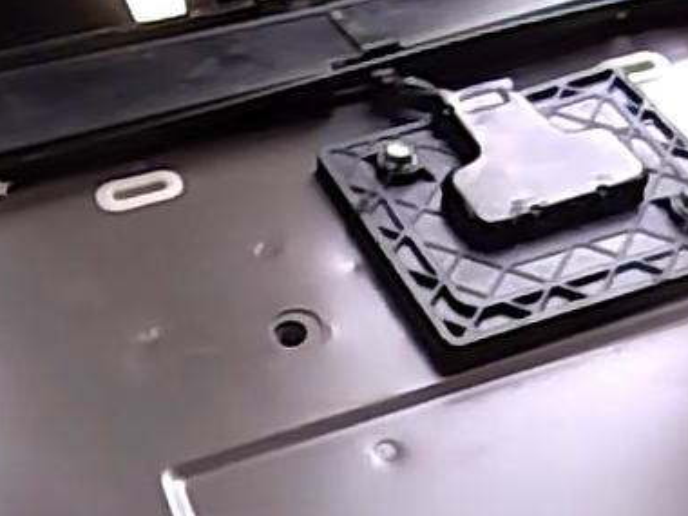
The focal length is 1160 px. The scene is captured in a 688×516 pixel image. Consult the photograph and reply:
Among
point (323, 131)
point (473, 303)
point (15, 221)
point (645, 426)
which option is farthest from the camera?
point (645, 426)

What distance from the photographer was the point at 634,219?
0.402 m

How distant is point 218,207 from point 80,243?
0.052 m

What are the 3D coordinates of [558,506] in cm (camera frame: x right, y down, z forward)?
(15.4, 17.8, 83.4)

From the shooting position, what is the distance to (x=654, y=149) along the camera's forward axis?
42.2 cm

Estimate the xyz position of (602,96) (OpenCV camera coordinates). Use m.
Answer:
(0.099, -0.062, 0.448)

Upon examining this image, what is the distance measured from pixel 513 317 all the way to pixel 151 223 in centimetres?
13.9

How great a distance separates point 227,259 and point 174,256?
0.76 inches

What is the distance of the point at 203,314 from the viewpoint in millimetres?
432

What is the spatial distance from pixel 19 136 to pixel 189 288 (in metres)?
0.082

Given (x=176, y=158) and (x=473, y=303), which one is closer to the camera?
(x=473, y=303)

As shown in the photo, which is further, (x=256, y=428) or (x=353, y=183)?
(x=256, y=428)

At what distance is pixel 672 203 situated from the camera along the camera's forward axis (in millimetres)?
399

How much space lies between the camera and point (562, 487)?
83.8 centimetres

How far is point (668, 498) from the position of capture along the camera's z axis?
80.2 centimetres

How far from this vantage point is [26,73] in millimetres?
444

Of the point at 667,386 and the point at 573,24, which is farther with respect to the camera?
the point at 667,386

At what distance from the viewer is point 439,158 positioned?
43.0 centimetres

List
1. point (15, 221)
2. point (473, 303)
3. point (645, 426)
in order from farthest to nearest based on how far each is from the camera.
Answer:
point (645, 426) > point (15, 221) > point (473, 303)

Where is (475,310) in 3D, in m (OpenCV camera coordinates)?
(0.042, 0.017, 0.368)

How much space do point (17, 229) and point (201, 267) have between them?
0.067m

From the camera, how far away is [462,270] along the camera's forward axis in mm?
379
